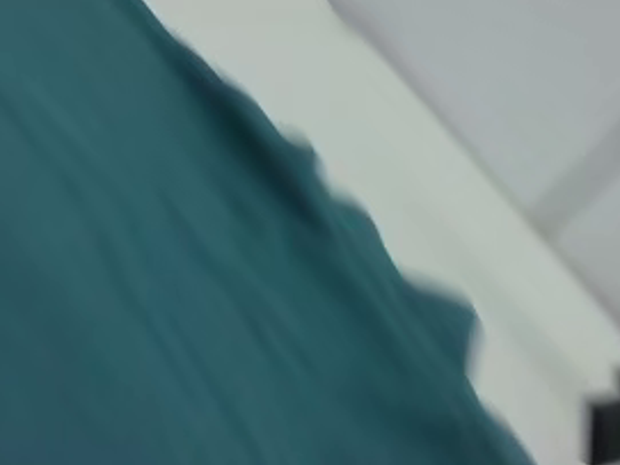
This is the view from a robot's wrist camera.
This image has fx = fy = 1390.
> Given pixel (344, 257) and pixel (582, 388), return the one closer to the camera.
pixel (344, 257)
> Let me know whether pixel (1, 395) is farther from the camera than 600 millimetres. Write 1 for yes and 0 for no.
0
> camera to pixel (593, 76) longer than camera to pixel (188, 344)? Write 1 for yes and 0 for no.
1
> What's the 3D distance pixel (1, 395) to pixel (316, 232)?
241 millimetres
